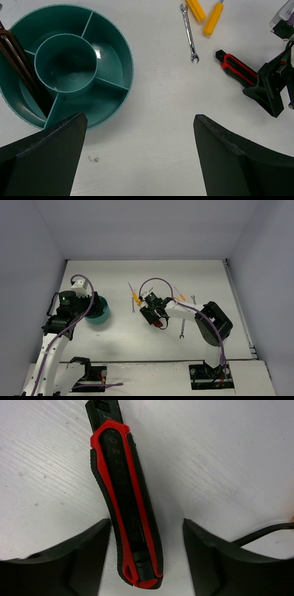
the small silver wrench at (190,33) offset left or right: right 3.1 in
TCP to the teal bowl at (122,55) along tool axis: 5.8 in
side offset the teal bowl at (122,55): left 1.2 in
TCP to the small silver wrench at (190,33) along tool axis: 9.8 in
